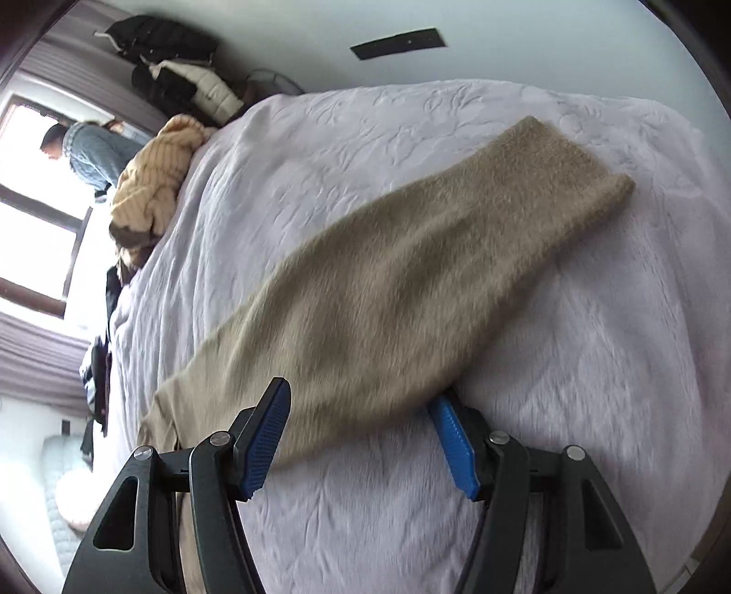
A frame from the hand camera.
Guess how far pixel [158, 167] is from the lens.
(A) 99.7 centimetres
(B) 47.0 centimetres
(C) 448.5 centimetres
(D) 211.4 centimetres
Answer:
B
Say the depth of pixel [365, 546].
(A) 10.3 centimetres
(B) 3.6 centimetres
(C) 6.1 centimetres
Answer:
A
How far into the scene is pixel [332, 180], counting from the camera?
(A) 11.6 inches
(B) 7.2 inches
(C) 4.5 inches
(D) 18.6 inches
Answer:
B
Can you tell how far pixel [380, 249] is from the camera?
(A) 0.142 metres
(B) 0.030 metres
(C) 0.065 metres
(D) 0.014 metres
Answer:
A
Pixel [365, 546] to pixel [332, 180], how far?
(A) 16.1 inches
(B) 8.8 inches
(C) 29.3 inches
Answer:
B
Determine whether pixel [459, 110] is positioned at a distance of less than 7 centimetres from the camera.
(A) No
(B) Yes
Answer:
A
